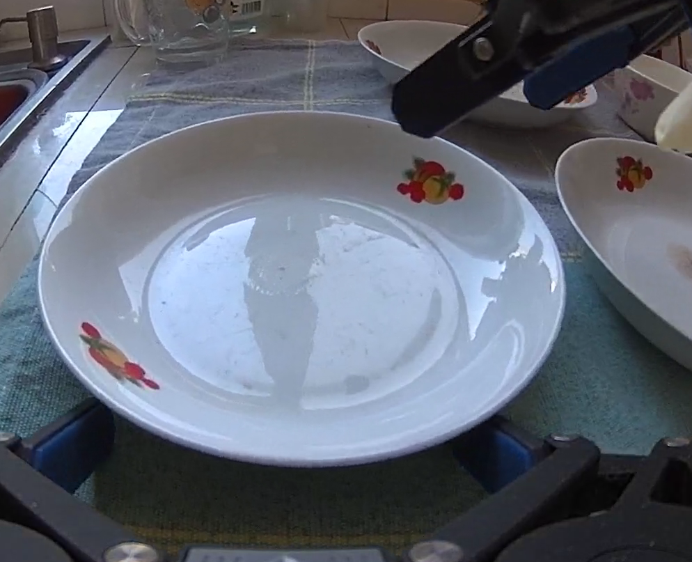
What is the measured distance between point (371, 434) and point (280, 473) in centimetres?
3.0

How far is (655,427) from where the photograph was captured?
15.6 cm

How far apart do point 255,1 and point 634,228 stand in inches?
15.08

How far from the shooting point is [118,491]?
0.127 meters

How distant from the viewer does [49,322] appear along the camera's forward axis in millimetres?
128

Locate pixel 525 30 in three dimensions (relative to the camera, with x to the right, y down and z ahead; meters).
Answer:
(0.038, -0.051, 0.094)

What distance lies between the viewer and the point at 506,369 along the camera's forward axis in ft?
0.471

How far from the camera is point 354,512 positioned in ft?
0.432

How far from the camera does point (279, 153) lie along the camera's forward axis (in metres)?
0.236

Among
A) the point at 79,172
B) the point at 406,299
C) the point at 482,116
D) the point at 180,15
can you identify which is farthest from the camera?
the point at 180,15

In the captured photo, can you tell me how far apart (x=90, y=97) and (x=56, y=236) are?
0.234 metres

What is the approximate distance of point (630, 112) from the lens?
1.148ft

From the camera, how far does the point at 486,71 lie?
11.5cm

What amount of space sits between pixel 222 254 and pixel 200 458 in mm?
86

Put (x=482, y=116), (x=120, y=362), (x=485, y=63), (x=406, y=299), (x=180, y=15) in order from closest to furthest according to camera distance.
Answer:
(x=485, y=63) → (x=120, y=362) → (x=406, y=299) → (x=482, y=116) → (x=180, y=15)

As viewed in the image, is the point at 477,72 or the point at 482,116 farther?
the point at 482,116

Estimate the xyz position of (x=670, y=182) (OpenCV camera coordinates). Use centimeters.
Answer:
(20.0, -5.8, 26.7)

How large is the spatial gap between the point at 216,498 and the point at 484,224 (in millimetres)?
145

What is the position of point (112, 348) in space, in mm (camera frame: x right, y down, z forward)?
(-71, 21, 145)

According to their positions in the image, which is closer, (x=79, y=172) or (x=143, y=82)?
(x=79, y=172)

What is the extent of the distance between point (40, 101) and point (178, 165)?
0.194 meters

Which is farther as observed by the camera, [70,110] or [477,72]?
[70,110]

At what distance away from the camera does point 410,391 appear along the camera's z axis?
157 mm
